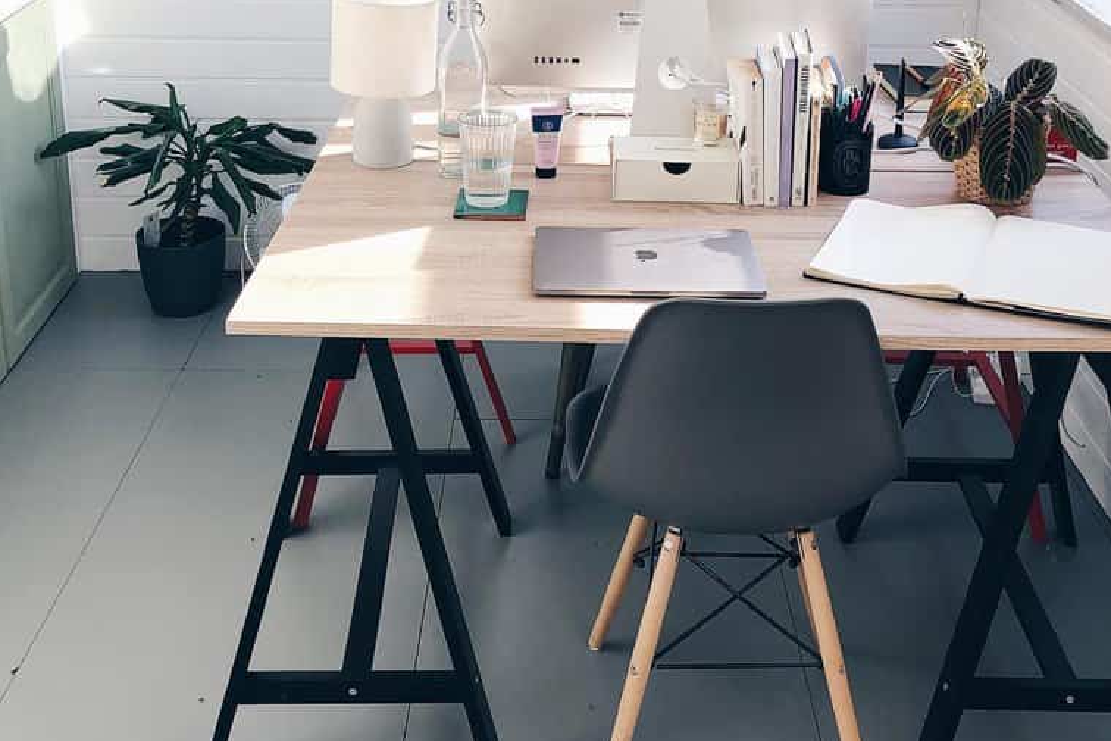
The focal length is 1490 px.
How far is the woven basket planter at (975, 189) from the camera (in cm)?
264.6
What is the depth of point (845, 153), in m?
2.688
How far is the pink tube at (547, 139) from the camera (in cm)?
274.8
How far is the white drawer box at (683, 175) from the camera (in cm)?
264.8
